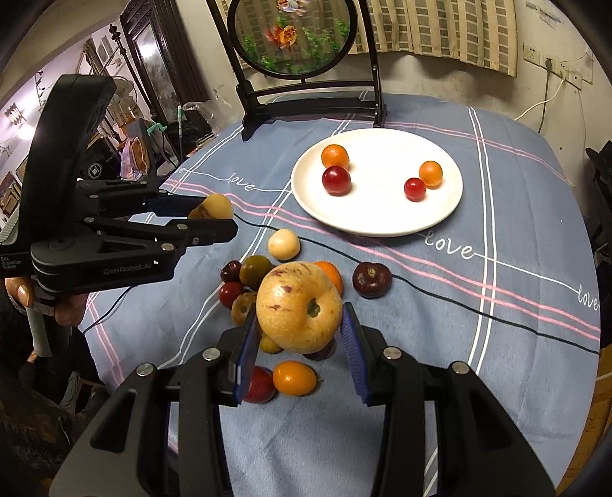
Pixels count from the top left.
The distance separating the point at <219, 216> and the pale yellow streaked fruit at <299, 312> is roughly 10.4cm.
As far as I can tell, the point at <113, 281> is 8.4cm from the camera.
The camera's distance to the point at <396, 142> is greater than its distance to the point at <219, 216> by 19.7cm.
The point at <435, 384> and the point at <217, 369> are 7.4cm apart.
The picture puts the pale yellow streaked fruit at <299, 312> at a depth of 9.6cm.
